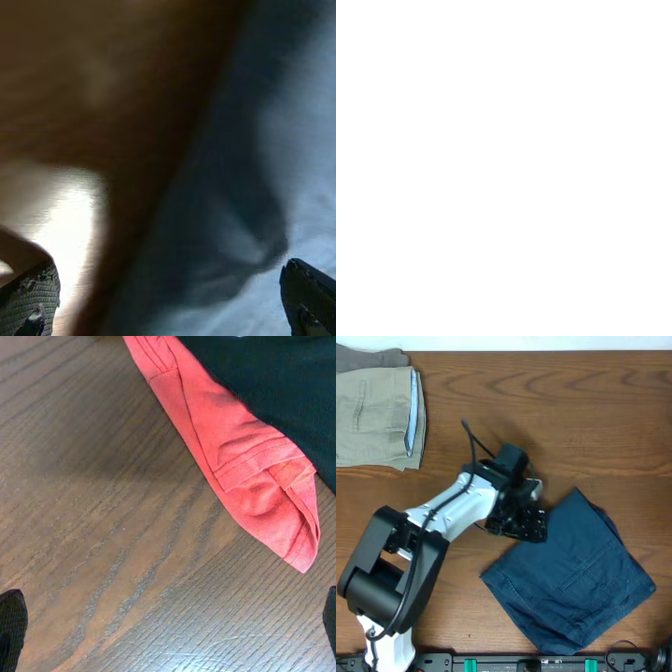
Input: i need the depth for the surface at [159, 385]
In centimeters, please. Just the number.
Output: 24.3
Input: Range to the coral-red garment at [251, 457], in centimeters? Just the number.
Output: 21.3
Input: what is distance between the surface at [312, 612] and the coral-red garment at [251, 457]
In centimeters, please. Just the number.
Output: 12.0
Input: which is deeper the surface at [185, 484] or the surface at [17, 653]
Output: surface at [185, 484]
Input: Determine the distance from the surface at [185, 484] to the surface at [232, 615]. In centimeters, please. Just the number.
Output: 10.4
Input: Depth estimate for the surface at [232, 615], please. In centimeters, please. Just the number.
Output: 22.1
Input: Find the depth of the surface at [312, 612]. In centimeters, please. Just the number.
Output: 21.6
Input: Which is the closer of the two, the surface at [307, 561] or the surface at [141, 358]?
Output: surface at [307, 561]
